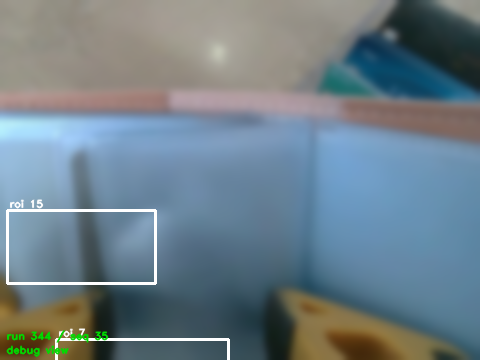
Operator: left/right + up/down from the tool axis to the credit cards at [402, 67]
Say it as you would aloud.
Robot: one hundred forty-nine millimetres to the right; twenty-two millimetres up
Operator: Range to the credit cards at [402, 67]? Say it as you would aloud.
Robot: two hundred sixty-two millimetres
